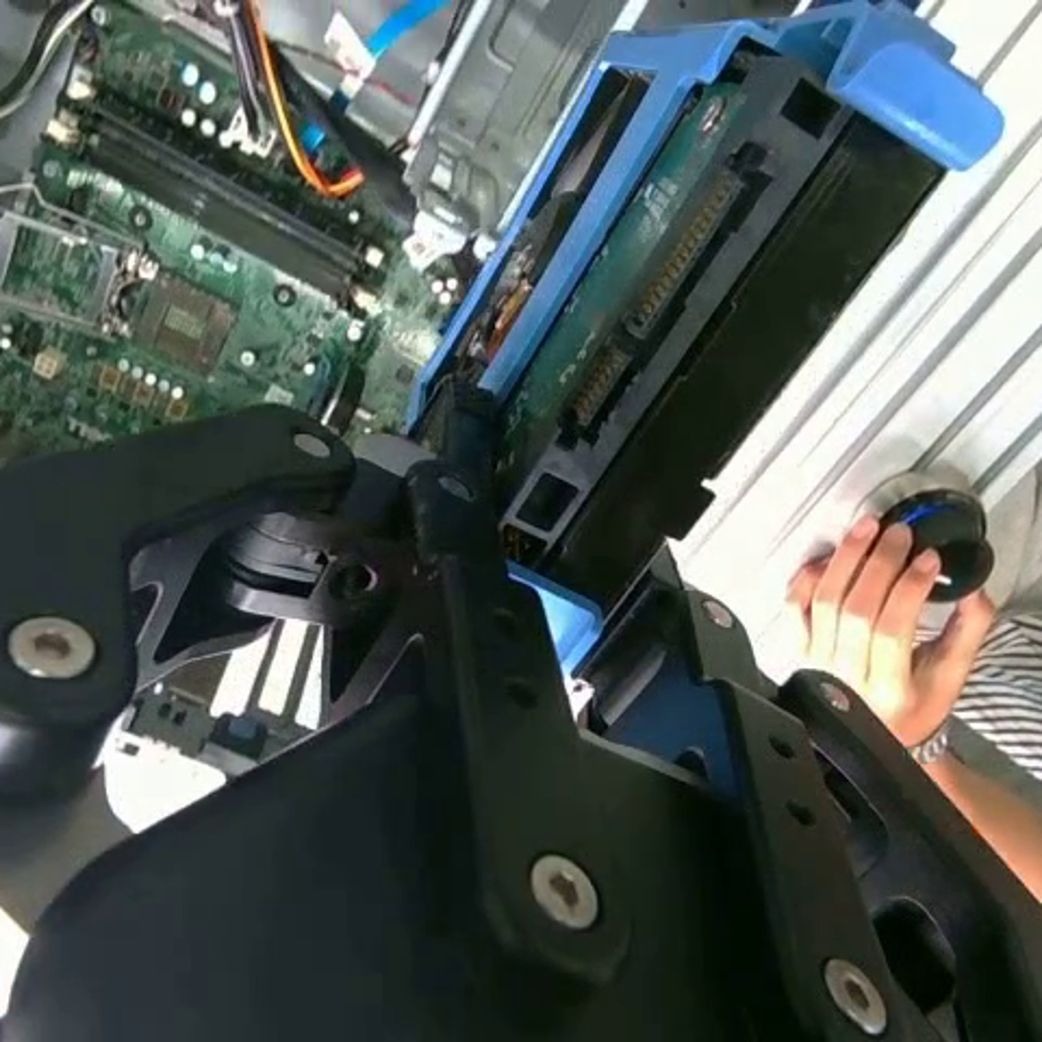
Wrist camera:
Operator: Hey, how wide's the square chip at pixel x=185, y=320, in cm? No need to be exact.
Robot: 4
